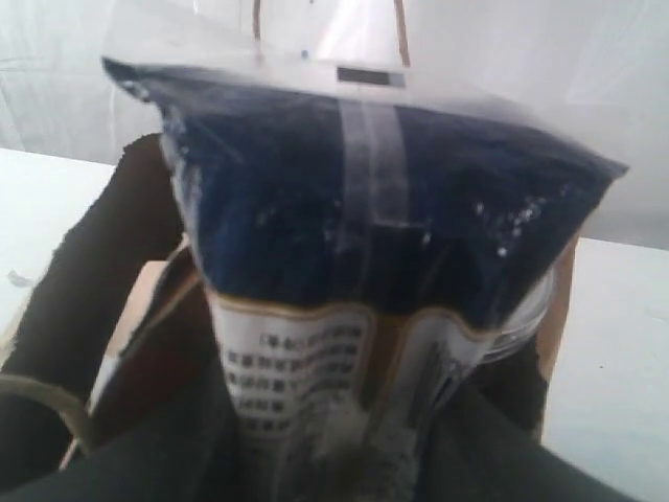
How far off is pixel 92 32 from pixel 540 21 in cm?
54.7

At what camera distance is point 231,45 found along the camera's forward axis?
634 millimetres

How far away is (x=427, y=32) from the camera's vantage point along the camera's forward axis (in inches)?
23.24

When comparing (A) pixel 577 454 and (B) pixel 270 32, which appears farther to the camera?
(B) pixel 270 32

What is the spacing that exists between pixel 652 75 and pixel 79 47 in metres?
0.706

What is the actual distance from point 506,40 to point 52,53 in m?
0.583

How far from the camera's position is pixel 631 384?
454 mm

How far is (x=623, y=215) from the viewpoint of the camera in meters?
0.706

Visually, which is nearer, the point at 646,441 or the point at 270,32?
the point at 646,441

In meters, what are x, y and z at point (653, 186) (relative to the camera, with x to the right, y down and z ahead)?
(0.417, -0.054, 0.678)

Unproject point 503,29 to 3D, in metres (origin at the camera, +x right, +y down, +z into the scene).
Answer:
(0.189, -0.220, 0.578)

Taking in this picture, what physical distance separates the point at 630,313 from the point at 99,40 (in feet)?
2.301

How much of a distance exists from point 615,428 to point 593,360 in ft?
0.220

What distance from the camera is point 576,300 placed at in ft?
1.739

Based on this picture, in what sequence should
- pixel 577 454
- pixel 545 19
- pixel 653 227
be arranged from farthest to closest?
pixel 653 227
pixel 545 19
pixel 577 454

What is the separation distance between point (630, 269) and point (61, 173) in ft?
2.360

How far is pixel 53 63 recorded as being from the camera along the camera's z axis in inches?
27.87

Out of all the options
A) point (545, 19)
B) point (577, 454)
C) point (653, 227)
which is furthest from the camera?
point (653, 227)

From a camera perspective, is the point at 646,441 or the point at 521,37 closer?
the point at 646,441

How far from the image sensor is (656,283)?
1.804 feet

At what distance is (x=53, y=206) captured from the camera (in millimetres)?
648

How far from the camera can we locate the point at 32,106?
0.757m

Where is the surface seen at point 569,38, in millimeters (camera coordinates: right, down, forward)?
(260, -209, 574)
